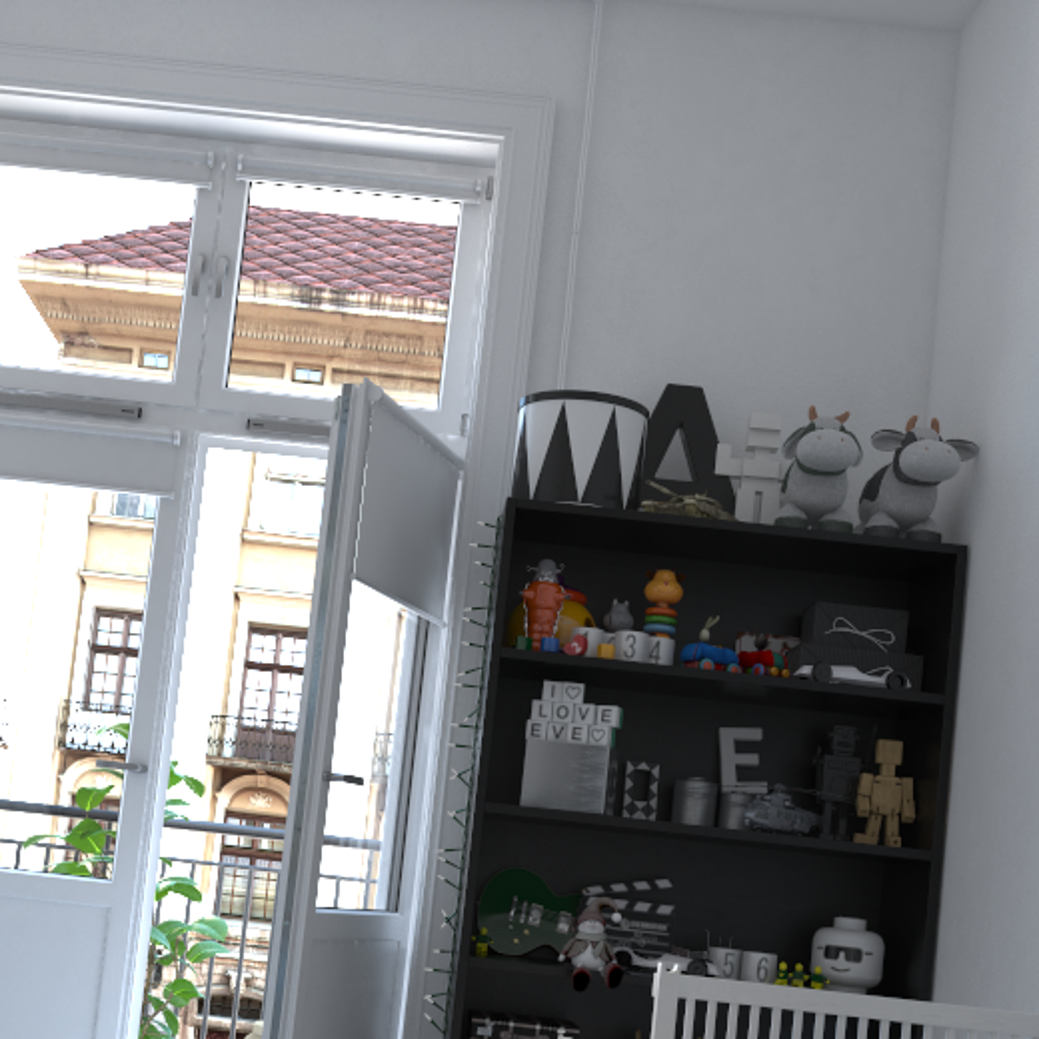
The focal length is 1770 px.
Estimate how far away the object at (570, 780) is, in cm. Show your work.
Endpoints: (523, 771), (607, 780)
Physical size ≈ 17.1 cm
Size in the image = √((607 − 523)² + (780 − 771)²) = 84 px
Distance = focal length × physical size ÷ size in the image = 1770 × 17.1 ÷ 84 = 360.3 cm
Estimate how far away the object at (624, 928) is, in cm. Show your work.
Endpoints: (581, 905), (675, 905)
Physical size ≈ 19.6 cm
Size in the image = 675 − 581 = 94 px
Distance = focal length × physical size ÷ size in the image = 1770 × 19.6 ÷ 94 = 369.1 cm
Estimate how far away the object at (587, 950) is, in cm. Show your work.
Endpoints: (588, 899), (614, 989)
Physical size ≈ 18.1 cm
Size in the image = √((614 − 588)² + (989 − 899)²) = 94 px
Distance = focal length × physical size ÷ size in the image = 1770 × 18.1 ÷ 94 = 340.8 cm
